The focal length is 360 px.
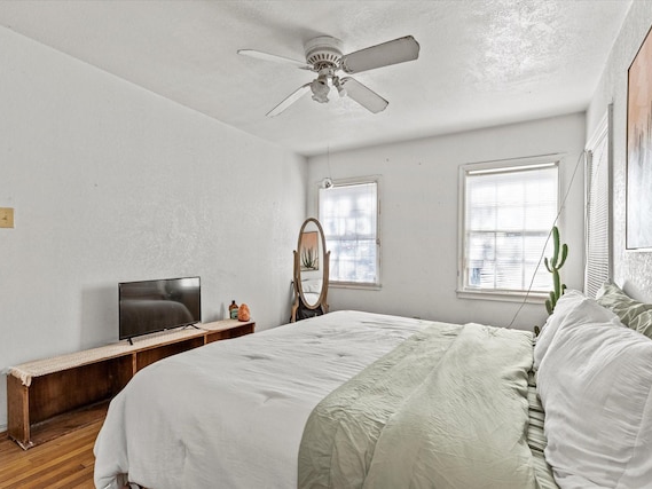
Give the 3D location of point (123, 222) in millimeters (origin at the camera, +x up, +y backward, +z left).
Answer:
(180, -2999, 1680)

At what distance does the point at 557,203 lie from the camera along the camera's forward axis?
3623mm

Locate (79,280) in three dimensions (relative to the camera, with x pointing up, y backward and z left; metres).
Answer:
(-0.27, -2.71, 1.84)

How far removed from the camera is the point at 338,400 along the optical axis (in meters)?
1.32

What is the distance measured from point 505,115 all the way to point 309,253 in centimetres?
271

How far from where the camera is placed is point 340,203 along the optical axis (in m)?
4.96

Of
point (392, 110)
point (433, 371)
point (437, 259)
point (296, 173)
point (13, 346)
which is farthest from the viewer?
point (296, 173)

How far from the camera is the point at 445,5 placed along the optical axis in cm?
200

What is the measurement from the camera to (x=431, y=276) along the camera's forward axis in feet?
13.9

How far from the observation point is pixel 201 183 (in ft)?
12.1

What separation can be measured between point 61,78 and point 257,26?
60.7 inches

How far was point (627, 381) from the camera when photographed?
0.87 meters

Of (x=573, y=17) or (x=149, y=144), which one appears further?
(x=149, y=144)

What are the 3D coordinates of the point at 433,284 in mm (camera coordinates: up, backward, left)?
(-470, -4216, -1261)

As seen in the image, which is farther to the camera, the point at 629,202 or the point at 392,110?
the point at 392,110

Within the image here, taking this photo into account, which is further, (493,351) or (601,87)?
(601,87)

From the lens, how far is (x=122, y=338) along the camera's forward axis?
2795 mm

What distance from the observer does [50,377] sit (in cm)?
258

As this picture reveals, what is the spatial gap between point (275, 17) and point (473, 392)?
7.21ft

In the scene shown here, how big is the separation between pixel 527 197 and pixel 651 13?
234 cm

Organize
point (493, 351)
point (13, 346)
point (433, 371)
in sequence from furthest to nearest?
point (13, 346), point (493, 351), point (433, 371)

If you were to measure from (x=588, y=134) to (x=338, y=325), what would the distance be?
2.89 meters

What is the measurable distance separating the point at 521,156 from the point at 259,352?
11.1 feet
